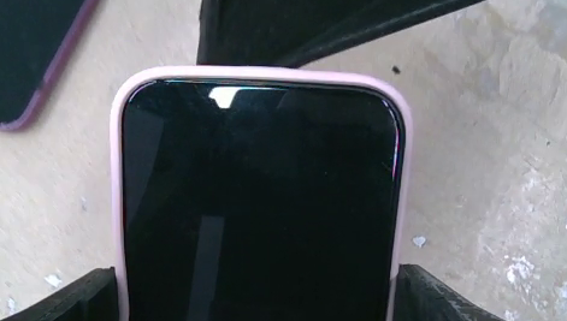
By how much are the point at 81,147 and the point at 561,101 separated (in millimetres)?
224

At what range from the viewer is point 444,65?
0.802 feet

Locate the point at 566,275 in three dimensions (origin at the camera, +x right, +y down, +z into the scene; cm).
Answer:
(12.5, 5.1, 22.3)

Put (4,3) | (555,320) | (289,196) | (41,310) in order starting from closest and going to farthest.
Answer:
(41,310) → (289,196) → (555,320) → (4,3)

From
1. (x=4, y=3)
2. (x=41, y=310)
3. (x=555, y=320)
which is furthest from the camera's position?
(x=4, y=3)

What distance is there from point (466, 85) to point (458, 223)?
0.064 meters

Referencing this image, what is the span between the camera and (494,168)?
0.234m

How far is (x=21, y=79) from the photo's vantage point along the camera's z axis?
239mm

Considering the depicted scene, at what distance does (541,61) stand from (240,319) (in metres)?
0.194

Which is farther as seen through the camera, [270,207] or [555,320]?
[555,320]

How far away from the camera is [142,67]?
0.248 meters

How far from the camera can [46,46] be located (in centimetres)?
24.2

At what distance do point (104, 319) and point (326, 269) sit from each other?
0.181ft

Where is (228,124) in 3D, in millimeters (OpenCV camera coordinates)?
(-13, -8, 122)

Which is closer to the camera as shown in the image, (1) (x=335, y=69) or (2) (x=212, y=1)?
(2) (x=212, y=1)

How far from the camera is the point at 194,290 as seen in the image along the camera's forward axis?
0.428ft

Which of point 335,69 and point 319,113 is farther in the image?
point 335,69

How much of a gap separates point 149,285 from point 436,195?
0.145 m

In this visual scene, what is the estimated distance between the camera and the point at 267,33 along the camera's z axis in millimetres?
124

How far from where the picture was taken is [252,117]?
0.121 m

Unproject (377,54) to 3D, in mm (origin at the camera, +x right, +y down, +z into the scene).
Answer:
(44, -49, 246)

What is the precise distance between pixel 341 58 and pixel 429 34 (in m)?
0.043

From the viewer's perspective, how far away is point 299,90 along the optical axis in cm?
11.9
